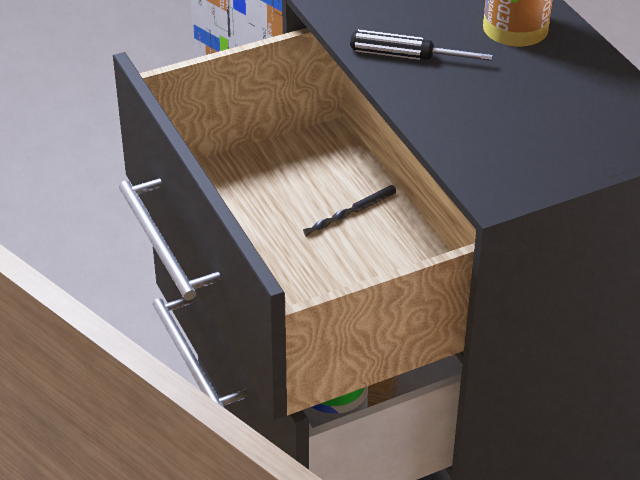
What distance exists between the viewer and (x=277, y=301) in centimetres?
110.6

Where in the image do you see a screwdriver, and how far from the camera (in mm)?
[403, 46], 1293 mm

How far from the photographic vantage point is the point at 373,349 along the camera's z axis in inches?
47.19

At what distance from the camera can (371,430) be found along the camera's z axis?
126.8 centimetres

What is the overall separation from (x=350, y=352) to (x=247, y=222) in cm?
23.1

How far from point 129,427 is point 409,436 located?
28.3cm

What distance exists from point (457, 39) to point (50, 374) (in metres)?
0.468

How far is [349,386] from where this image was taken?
3.987 ft

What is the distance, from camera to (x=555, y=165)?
1.197m

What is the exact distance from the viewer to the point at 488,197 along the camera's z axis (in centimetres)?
116.7

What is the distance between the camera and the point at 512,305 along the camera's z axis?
1.219m

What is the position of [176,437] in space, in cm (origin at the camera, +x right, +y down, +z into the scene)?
(-10.5, 14.5, 108.1)

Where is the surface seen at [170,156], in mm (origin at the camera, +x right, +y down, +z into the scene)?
(-126, -71, 1246)

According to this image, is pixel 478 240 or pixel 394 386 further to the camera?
pixel 394 386

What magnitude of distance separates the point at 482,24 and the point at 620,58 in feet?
0.423

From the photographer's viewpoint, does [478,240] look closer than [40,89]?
Yes

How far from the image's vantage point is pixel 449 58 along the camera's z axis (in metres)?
1.305

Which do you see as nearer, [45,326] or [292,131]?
[45,326]
